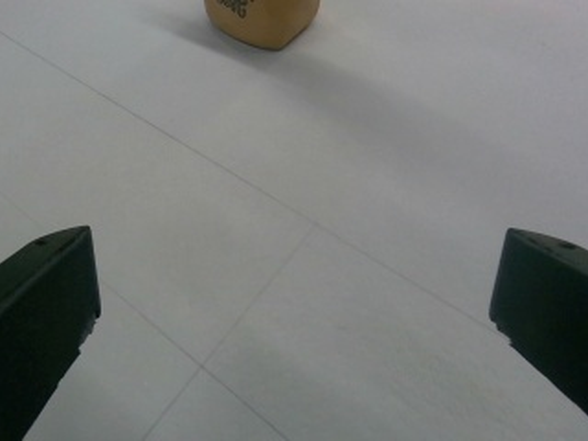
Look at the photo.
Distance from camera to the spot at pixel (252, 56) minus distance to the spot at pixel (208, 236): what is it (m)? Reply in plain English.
Around 0.072 metres deeper.

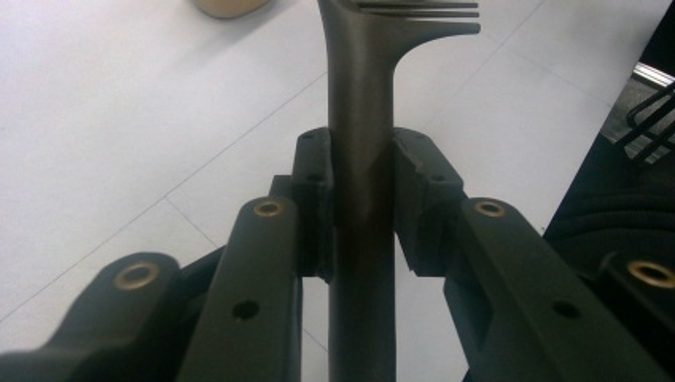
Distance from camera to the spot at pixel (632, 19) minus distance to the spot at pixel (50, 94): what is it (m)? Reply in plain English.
Around 0.116 metres deeper.

